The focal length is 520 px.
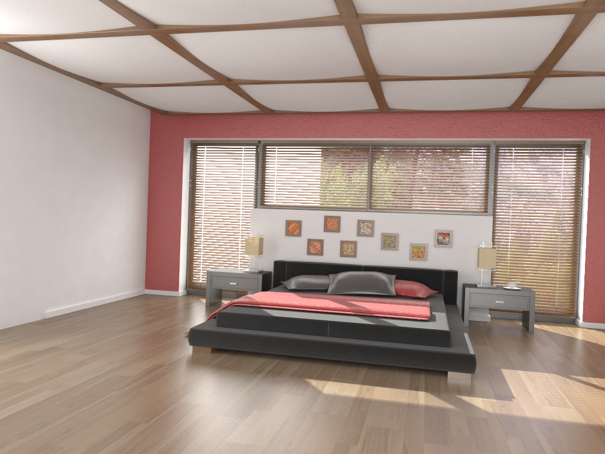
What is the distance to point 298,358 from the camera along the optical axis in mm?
4100

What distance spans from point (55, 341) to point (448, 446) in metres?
3.27

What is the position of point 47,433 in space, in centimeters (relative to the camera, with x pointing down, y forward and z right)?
(101, 256, -125)

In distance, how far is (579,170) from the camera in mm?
6011

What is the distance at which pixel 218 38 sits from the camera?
3755 mm

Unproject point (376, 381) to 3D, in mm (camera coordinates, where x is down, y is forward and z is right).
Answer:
(1057, 3584, 503)

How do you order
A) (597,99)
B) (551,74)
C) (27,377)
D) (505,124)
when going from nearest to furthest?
(27,377) → (551,74) → (597,99) → (505,124)

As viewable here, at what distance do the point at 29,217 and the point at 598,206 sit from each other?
5925mm

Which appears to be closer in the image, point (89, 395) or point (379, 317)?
point (89, 395)

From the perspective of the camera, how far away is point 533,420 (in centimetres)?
298

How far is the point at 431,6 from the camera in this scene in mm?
3041

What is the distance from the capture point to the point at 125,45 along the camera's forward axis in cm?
398

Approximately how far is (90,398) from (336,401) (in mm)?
1447

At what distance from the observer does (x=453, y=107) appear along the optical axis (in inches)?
221

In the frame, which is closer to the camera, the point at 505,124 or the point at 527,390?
the point at 527,390

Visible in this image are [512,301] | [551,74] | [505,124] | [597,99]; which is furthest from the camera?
[505,124]

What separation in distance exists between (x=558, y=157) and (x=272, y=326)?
13.4 feet

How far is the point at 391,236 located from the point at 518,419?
134 inches

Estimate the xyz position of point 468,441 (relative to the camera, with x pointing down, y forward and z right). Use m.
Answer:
(1.08, 2.65, 0.84)

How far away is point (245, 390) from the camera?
330 centimetres

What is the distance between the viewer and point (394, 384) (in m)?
3.53

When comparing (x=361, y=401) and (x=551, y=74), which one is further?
(x=551, y=74)

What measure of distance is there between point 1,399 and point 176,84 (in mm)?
3255
